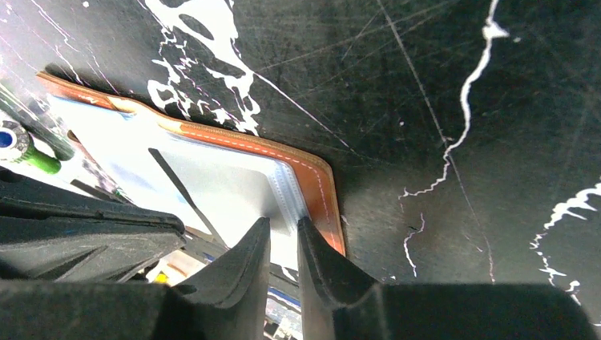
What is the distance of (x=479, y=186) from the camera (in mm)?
83

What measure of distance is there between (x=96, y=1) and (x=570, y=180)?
4.90 inches

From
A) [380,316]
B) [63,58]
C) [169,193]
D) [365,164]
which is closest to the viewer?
[380,316]

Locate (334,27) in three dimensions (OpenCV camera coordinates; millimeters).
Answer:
(6, -27, 67)

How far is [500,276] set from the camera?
0.367 ft

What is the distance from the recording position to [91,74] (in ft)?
0.46

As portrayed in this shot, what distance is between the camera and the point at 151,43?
0.10 metres

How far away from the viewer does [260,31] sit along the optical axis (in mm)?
76

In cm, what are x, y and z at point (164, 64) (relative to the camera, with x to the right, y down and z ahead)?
(-4.2, -3.3, 10.7)

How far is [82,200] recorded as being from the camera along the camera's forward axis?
0.519 ft

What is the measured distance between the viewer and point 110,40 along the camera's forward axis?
0.362 feet

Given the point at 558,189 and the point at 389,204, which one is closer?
the point at 558,189

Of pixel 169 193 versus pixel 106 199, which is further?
pixel 106 199

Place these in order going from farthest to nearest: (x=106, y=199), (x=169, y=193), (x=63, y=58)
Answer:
(x=106, y=199)
(x=169, y=193)
(x=63, y=58)

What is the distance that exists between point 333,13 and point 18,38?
15.7 centimetres

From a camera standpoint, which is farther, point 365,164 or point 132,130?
point 132,130

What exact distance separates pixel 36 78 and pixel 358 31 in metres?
0.19

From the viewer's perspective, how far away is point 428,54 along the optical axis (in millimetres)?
62

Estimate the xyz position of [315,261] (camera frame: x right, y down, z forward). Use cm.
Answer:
(0.4, 2.4, 9.2)

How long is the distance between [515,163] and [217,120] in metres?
0.09

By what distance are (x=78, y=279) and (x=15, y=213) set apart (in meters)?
0.04

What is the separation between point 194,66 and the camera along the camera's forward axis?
9.9cm

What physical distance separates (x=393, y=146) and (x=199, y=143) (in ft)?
0.24
